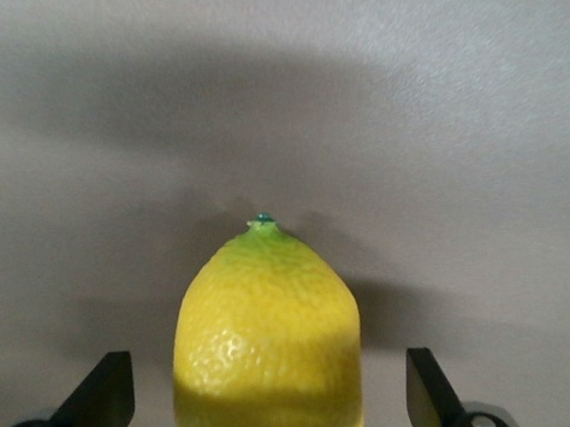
Operator: Under 2 centimetres from my fingertips to the lemon near <267, 391>?
Robot: No.
